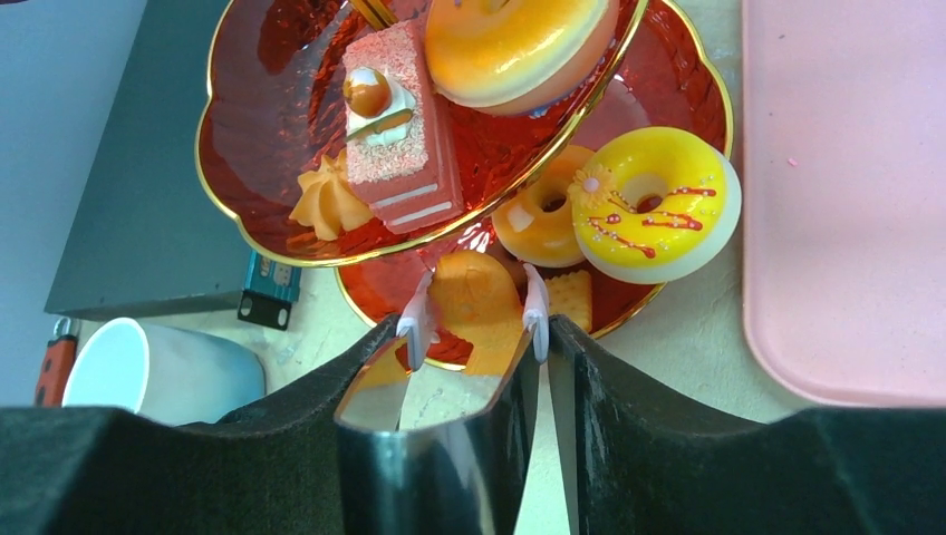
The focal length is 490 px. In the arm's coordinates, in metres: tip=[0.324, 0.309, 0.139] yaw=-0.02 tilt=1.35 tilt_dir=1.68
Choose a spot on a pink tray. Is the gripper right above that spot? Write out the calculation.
Pink tray: pixel (846, 56)
Spot straight below the gripper: (490, 332)
Offset right in the picture ≈ 0.143 m
Offset up in the picture ≈ 0.144 m
Picture right, in the arm's axes = (cos(yaw), sin(yaw)) = (cos(-0.02), sin(-0.02)) = (1.000, -0.020)
Picture up, in the arm's axes = (-sin(yaw), cos(yaw)) = (0.020, 1.000)
Move = offset right × picture right + offset up × picture up = 0.143 × (1.000, -0.020) + 0.144 × (0.020, 1.000) = (0.146, 0.141) m
Goal = tip + move = (0.324, 0.309) + (0.146, 0.141) = (0.470, 0.450) m
Distance to move = √(0.146² + 0.141²) = 0.203 m
Lined up (within 0.02 m)? 0.203 ≥ 0.02, so no
